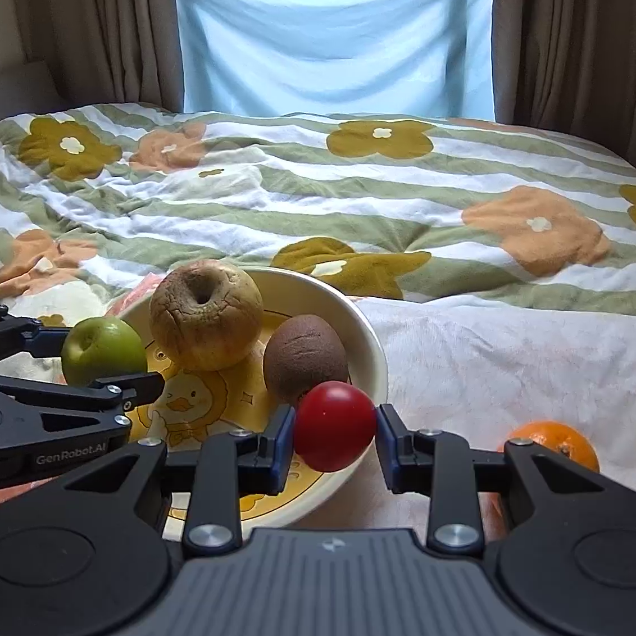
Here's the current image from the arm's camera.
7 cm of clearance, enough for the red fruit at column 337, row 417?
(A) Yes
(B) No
(A) Yes
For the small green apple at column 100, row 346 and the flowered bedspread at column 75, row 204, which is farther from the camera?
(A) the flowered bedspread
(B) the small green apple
(A) the flowered bedspread
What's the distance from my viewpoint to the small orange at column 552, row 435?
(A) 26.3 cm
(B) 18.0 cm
(B) 18.0 cm
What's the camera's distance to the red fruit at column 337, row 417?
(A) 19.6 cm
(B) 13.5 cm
(B) 13.5 cm
